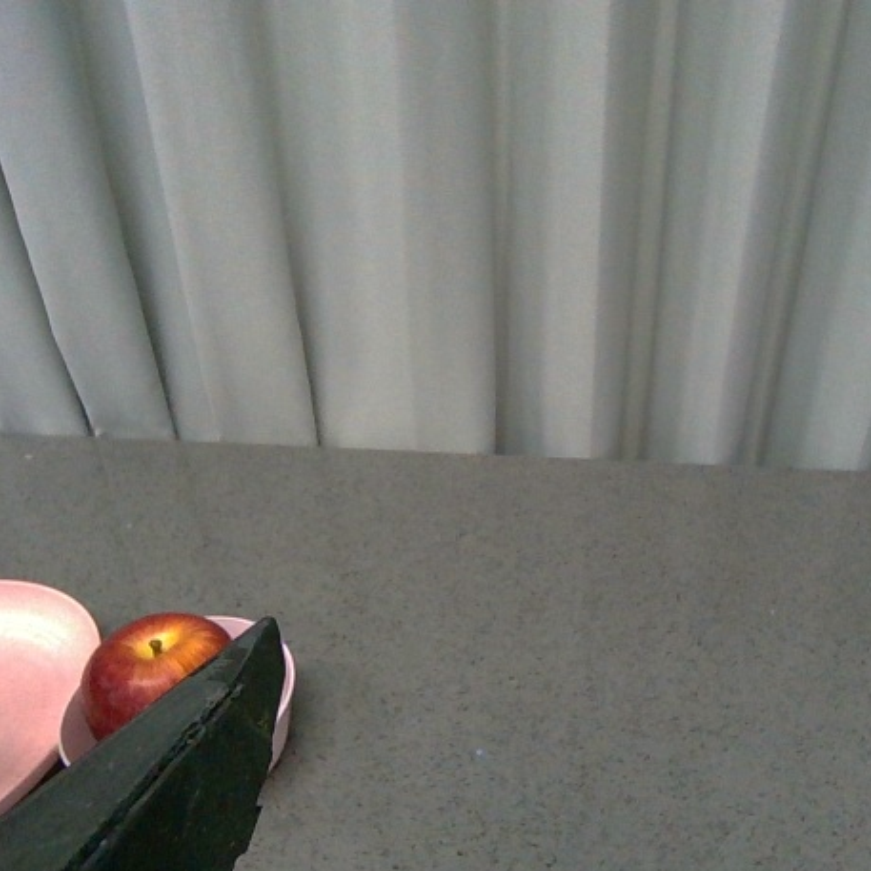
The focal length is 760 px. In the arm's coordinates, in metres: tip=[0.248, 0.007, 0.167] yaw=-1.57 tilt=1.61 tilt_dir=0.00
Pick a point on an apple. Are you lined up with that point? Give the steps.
Apple: at (159, 648)
Where the gripper would land if lowered straight down: below the image
Gap right in the image ~ -0.189 m
Gap up in the image ~ 0.210 m
Image right, in the arm's axes = (cos(yaw), sin(yaw)) = (cos(-1.57), sin(-1.57)) = (0.001, -1.000)
Image up, in the arm's axes = (-sin(yaw), cos(yaw)) = (1.000, 0.001)
Move = gap right * image right + gap up * image up = -0.189 * (0.001, -1.000) + 0.210 * (1.000, 0.001) = (0.210, 0.189) m
Target = tip + move = (0.248, 0.007) + (0.210, 0.189) = (0.458, 0.196) m
Distance to move = sqrt(0.210**2 + 0.189**2) = 0.283 m
Lined up (within 0.02 m)? 0.283 >= 0.02, so no
